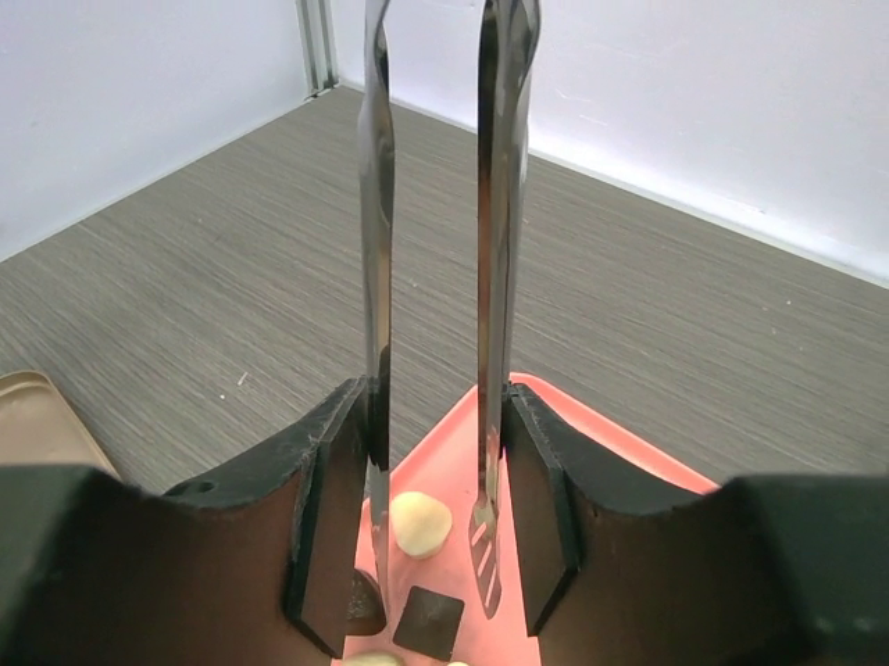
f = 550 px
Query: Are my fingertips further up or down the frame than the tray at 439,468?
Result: Up.
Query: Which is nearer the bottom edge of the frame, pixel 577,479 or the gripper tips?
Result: Pixel 577,479.
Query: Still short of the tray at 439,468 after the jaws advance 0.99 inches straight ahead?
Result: Yes.
